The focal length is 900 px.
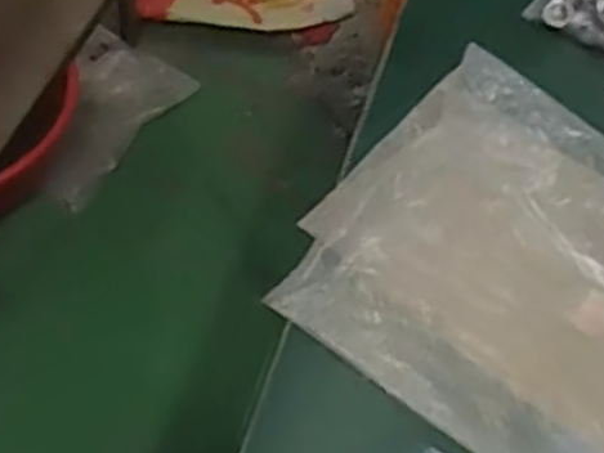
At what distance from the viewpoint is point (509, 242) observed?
2.415ft

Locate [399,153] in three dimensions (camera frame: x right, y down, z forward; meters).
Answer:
(0.079, -0.060, 0.741)

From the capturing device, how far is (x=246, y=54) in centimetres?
170.2

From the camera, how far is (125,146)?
156.2 centimetres

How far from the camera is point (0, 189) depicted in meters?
1.355

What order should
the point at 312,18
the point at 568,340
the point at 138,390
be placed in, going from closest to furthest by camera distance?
1. the point at 568,340
2. the point at 138,390
3. the point at 312,18

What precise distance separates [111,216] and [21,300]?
0.669 ft

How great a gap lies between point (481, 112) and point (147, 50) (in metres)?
1.086

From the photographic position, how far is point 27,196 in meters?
1.429

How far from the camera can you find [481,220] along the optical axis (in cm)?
73.8

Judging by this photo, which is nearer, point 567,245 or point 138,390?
point 567,245

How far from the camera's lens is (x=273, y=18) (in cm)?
172.8

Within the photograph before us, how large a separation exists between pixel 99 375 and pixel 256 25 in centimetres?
74.7

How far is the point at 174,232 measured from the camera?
58.36 inches

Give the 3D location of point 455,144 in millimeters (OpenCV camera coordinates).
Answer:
(124, -67, 743)

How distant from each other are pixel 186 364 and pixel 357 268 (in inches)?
29.43

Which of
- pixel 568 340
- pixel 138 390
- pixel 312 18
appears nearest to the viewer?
pixel 568 340

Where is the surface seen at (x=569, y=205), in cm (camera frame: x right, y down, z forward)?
(21.3, -1.7, 73.5)

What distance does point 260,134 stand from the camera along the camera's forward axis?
1.585 meters

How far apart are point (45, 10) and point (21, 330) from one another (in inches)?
19.50

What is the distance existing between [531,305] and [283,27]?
1112 millimetres

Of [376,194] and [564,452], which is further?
[376,194]
